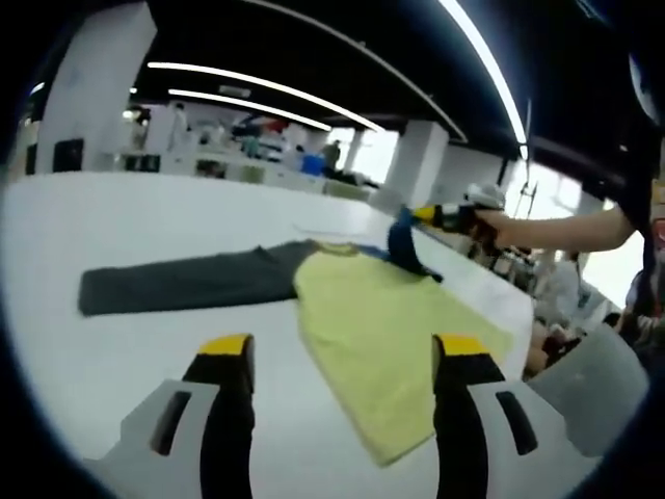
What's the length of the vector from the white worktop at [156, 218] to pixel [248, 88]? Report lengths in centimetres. approx 612.6 centimetres
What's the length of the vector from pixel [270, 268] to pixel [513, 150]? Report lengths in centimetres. approx 541.4 centimetres
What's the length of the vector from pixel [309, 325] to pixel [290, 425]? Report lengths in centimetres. approx 13.0 centimetres
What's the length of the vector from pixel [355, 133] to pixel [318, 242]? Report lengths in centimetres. approx 633.0 centimetres
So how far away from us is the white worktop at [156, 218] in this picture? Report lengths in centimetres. That's 35.2 centimetres.
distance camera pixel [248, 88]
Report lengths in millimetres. Roughly 4433 millimetres.
